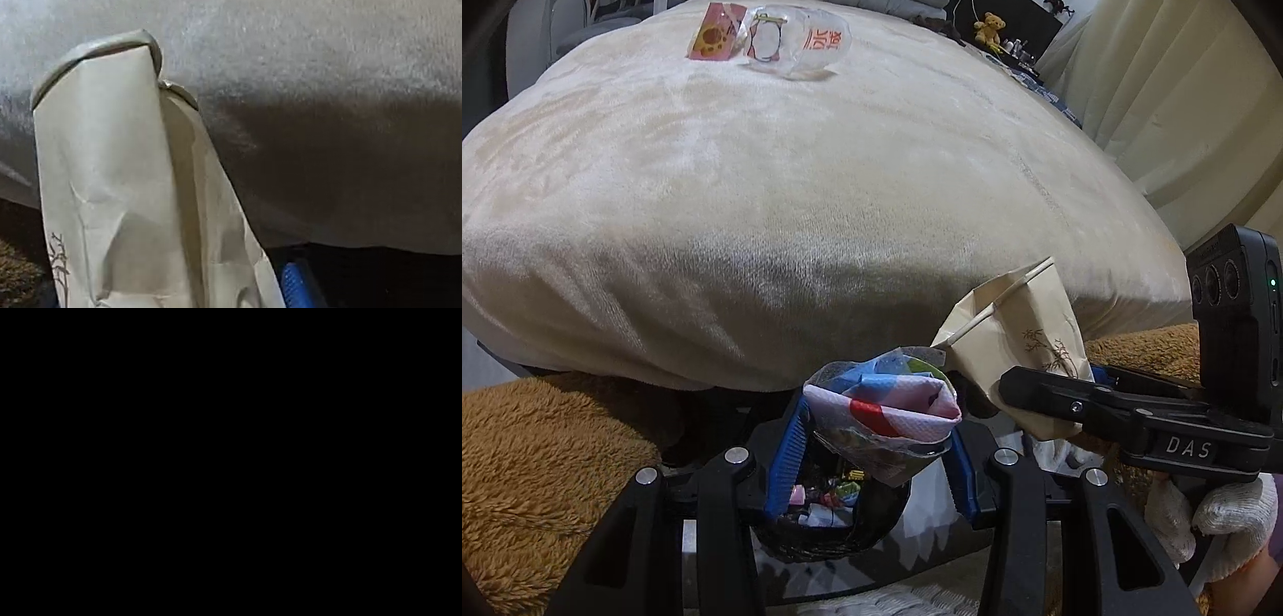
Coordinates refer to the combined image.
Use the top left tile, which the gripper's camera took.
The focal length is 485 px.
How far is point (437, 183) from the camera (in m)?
0.15
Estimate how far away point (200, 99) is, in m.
0.15
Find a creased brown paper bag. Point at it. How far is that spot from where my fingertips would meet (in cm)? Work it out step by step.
Where the fingertips would meet: pixel (182, 289), depth ≈ 12.9 cm
Creased brown paper bag: pixel (152, 262), depth ≈ 8.8 cm
Ahead = object depth − fingertip depth = 8.8 − 12.9 = -4.1 cm
Right of the fingertips ≈ -0.6 cm
Down from the fingertips ≈ -1.7 cm
Distance = √(ahead² + right² + down²) = √((-4.1)² + (-0.6)² + (-1.7)²) = 4.5 cm
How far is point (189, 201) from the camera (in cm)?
9.7
